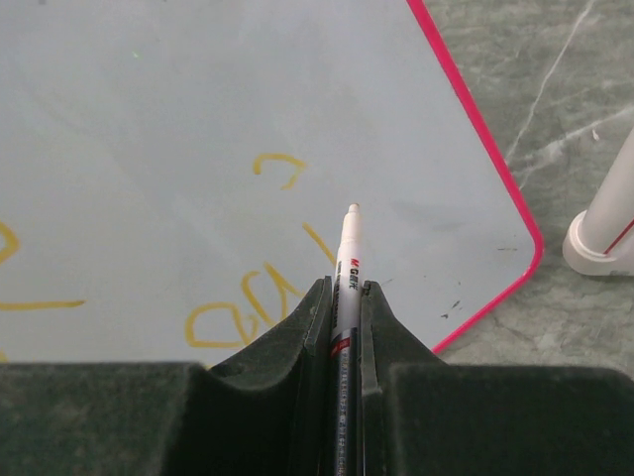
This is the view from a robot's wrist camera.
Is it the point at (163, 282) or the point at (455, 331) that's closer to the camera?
the point at (163, 282)
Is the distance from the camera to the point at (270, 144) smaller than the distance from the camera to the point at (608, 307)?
yes
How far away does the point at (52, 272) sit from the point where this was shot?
19.2 cm
